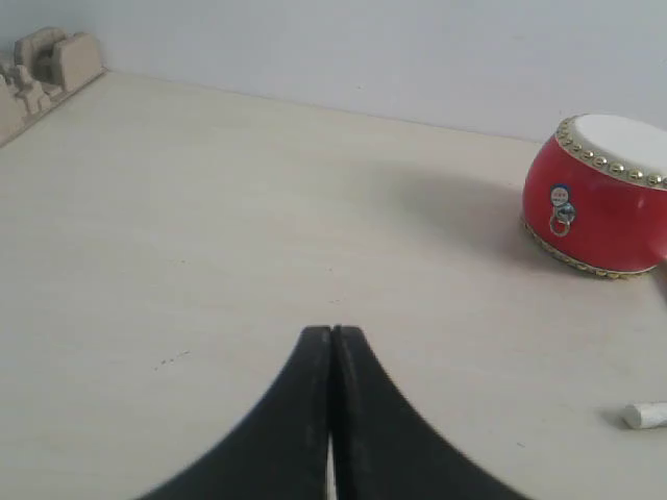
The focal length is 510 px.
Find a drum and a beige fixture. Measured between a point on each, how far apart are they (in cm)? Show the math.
Drum: pixel (601, 198), depth ≈ 40.3 cm
Beige fixture: pixel (47, 67), depth ≈ 60.6 cm
Offset in the image plane ≈ 56.7 cm
Depth offset = 60.6 - 40.3 = 20.3 cm
Distance = √(offset in the image plane² + depth offset²) = √(56.7² + 20.3²) = 60.2 cm
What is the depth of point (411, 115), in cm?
65.3
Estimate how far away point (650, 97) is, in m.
0.61
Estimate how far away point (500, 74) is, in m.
0.61
